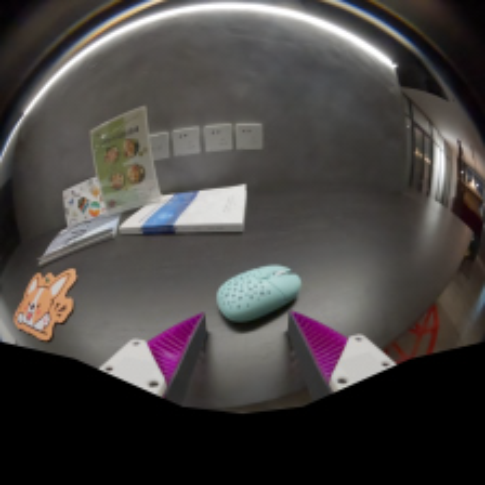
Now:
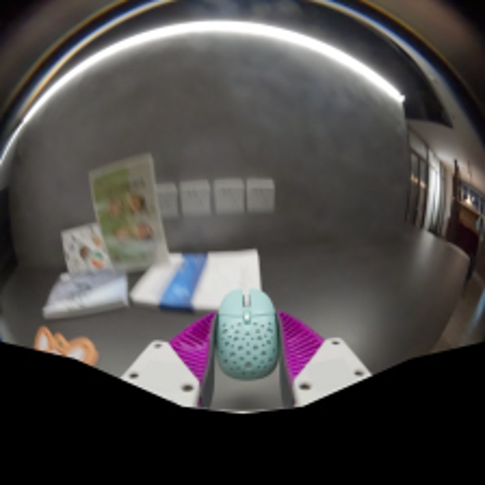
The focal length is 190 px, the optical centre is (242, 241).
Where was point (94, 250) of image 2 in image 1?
[92, 200]
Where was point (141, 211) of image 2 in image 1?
[135, 153]
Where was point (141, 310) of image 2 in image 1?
[127, 237]
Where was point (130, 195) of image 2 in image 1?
[126, 141]
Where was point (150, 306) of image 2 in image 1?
[134, 231]
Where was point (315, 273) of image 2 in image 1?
[305, 206]
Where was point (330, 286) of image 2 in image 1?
[320, 215]
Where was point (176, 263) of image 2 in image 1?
[166, 198]
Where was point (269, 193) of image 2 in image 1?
[258, 134]
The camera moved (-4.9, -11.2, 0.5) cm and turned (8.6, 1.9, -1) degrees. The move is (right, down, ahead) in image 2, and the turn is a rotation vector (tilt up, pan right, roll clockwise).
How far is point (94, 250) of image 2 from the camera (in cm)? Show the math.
Match in image 1: (92, 200)
Lens distortion: too large to triangulate
Depth ≈ 49.0 cm
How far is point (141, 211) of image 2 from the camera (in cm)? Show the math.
Match in image 1: (135, 153)
Lens distortion: too large to triangulate
Depth ≈ 45.7 cm
